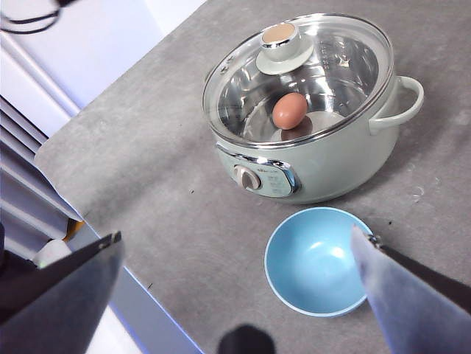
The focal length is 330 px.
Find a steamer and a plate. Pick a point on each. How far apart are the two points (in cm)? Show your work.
Steamer: pixel (338, 173), depth: about 38.2 cm
Plate: pixel (274, 243), depth: about 38.4 cm
Difference across the image: about 11.0 cm
Depth difference = 38.4 - 38.2 = 0.2 cm
Total distance = sqrt(difference across the image^2 + depth difference^2) = sqrt(11.0^2 + 0.2^2) = 11.0 cm
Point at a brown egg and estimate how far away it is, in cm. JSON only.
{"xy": [290, 110], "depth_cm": 45.5}
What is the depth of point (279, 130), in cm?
51.6
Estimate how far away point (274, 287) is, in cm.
35.0
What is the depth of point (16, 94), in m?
1.30
